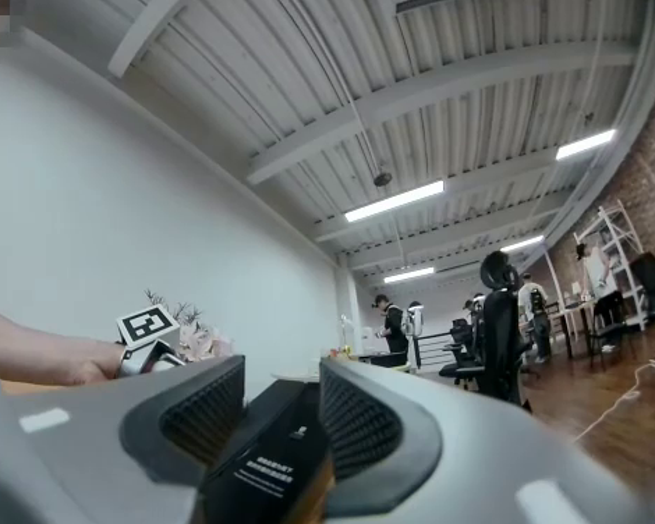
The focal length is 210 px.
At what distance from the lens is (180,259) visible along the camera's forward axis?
1347mm

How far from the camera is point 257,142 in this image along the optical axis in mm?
2047

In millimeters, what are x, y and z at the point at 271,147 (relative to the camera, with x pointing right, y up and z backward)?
(-598, 1306, -2125)

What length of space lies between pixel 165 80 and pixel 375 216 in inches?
125.65

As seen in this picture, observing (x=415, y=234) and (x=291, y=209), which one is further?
(x=415, y=234)

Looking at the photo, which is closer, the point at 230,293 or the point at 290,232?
the point at 230,293

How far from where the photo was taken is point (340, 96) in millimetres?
1718

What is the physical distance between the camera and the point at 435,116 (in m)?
1.987

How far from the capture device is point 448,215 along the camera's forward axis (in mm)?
3857

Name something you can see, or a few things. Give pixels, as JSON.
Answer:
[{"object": "labelled black slab", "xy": [264, 478]}]

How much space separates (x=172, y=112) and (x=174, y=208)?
94.1cm

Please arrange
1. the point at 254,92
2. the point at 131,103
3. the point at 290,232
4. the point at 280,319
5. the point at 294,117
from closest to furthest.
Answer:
the point at 131,103 → the point at 254,92 → the point at 294,117 → the point at 280,319 → the point at 290,232

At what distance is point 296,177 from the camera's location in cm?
263.0

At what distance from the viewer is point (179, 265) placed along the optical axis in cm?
132.7

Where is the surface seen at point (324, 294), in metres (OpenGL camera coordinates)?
(-0.053, -0.567, -3.644)

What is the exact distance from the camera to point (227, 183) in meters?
1.998

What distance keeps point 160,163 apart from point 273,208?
1.473 m

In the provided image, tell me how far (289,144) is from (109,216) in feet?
5.758
